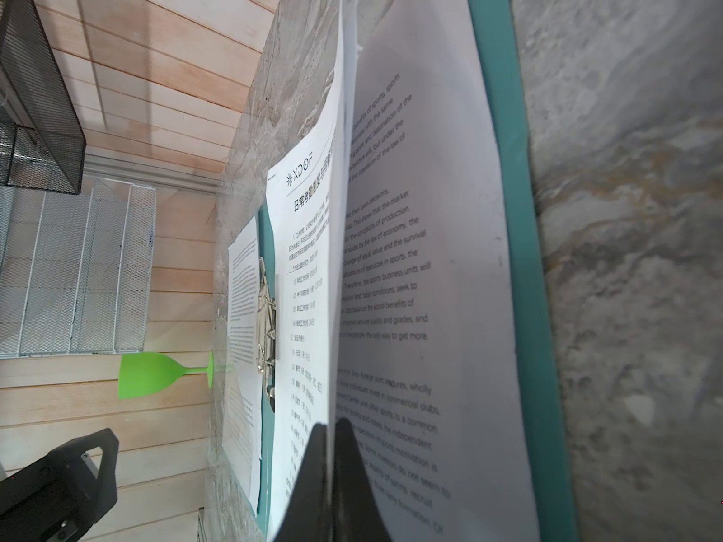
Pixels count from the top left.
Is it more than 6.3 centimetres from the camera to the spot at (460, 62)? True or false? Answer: True
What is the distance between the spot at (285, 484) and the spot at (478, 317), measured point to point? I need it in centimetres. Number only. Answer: 20.6
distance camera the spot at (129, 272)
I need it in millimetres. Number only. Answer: 561
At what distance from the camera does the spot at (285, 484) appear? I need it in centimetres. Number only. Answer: 22.6
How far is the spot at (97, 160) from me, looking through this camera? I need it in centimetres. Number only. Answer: 61.8
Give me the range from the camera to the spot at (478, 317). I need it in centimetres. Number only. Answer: 10.6
